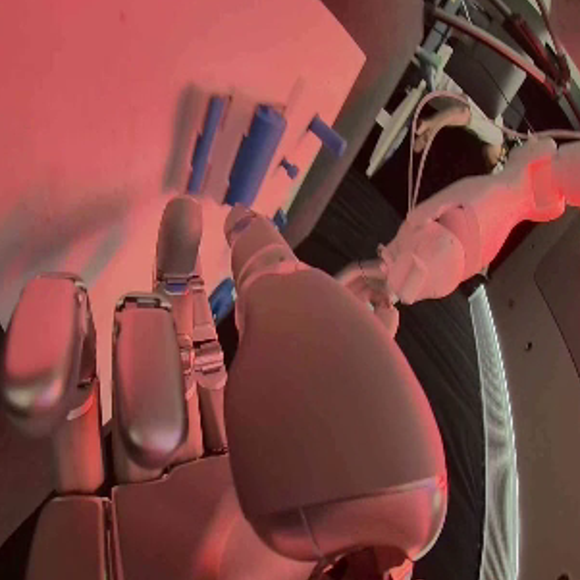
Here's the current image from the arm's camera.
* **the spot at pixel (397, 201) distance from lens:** 251.0 cm.
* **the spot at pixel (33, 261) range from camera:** 7.8 cm.
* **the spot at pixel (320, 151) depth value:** 39.2 cm.
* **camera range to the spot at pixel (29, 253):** 7.5 cm.
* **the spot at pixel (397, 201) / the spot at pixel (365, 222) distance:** 80.3 cm.
